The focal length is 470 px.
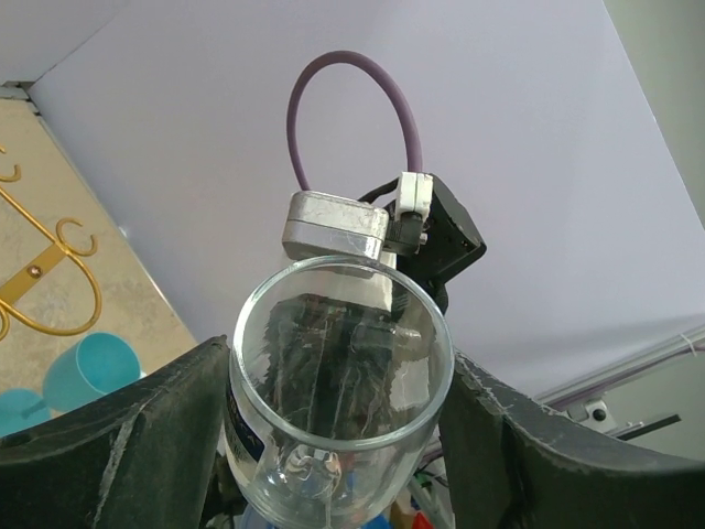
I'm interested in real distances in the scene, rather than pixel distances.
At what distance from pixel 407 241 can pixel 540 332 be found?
755 mm

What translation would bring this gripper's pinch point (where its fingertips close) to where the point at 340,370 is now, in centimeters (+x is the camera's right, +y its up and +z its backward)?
(0.4, -0.1, 3.1)

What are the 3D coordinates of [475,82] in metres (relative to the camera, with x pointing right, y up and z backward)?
(0.205, 0.304, -0.787)

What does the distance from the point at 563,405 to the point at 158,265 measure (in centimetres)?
85.8

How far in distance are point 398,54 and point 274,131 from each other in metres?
0.26

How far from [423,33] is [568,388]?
2.277ft

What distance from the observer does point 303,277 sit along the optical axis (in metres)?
0.12

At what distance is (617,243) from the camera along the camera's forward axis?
0.81 meters

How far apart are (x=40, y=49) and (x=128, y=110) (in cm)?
16.7

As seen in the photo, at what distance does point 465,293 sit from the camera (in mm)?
885

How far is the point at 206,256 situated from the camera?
963 mm

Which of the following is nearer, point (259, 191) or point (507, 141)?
point (507, 141)

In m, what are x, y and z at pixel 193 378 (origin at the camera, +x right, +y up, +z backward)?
(-0.037, -0.027, -0.111)

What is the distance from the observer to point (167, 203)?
3.105ft

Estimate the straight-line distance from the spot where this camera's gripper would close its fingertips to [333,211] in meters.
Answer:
0.07

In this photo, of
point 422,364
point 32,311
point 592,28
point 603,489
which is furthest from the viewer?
point 592,28

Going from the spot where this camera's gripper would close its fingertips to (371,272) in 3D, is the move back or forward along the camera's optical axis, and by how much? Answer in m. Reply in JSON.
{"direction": "back", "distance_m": 0.028}

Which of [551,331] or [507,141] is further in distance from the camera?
[551,331]

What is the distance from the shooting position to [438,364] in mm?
119

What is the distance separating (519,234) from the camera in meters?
0.84

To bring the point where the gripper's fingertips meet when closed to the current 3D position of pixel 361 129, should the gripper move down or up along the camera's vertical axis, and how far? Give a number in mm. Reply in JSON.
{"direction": "up", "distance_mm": 265}

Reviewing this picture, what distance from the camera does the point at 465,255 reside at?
303 mm

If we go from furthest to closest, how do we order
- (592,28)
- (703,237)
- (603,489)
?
(703,237) → (592,28) → (603,489)

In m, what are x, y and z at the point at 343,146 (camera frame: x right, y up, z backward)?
(-0.017, 0.213, -0.857)

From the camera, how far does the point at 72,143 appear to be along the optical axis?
3.110 ft

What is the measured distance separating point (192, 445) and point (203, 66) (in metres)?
0.89

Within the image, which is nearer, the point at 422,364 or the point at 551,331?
the point at 422,364
